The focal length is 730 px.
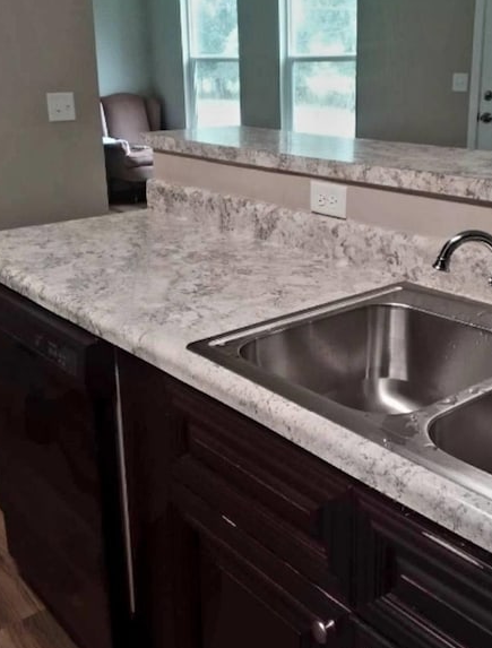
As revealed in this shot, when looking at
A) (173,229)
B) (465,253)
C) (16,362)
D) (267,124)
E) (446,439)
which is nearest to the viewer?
(446,439)

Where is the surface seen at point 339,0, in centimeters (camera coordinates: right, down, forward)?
(72, -247, 538)

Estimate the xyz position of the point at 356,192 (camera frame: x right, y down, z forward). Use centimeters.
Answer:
(24, -29, 156)

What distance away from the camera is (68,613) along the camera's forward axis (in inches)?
69.7

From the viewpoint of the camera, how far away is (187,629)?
1360 millimetres

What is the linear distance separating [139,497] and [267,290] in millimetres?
455

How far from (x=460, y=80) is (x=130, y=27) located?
3899 mm

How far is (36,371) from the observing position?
1.56 meters

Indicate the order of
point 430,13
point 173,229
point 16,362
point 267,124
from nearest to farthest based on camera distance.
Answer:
point 16,362 < point 173,229 < point 430,13 < point 267,124

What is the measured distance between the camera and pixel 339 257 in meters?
1.62

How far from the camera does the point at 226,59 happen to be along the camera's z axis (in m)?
6.54

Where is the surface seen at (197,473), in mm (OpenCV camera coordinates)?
(-78, 239, 1202)

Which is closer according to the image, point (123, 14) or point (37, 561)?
point (37, 561)

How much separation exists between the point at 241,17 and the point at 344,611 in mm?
5975

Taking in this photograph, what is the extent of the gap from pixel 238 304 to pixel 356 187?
0.42 metres

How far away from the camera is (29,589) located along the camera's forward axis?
2.06 m

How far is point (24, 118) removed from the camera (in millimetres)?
2973

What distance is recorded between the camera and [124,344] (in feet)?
4.09

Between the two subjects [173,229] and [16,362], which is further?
[173,229]

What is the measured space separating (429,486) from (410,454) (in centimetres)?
6

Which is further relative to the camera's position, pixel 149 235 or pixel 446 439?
pixel 149 235

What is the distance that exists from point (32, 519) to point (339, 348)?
95 centimetres

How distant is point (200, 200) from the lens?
6.53ft
